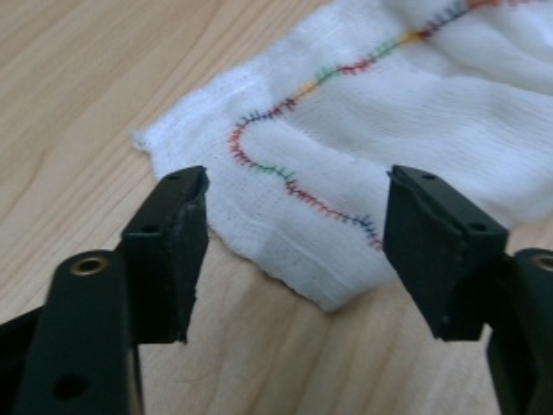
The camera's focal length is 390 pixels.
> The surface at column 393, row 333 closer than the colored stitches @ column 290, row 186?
yes
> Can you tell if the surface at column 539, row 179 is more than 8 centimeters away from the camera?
yes
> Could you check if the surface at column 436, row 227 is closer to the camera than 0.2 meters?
yes
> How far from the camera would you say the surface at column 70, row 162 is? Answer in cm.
about 15.1 centimeters
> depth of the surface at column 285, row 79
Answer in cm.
about 15.6 centimeters
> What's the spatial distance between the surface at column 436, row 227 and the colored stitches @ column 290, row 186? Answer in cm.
about 6.7 centimeters
